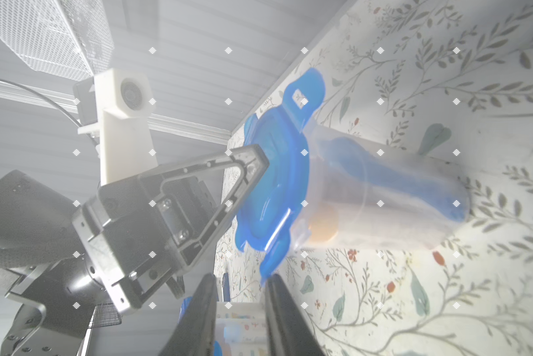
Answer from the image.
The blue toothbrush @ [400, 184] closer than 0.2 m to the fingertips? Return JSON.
{"answer": true}
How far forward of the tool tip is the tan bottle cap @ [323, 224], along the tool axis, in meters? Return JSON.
{"answer_m": 0.032}
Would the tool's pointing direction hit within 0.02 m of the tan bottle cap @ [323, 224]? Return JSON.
{"answer": false}
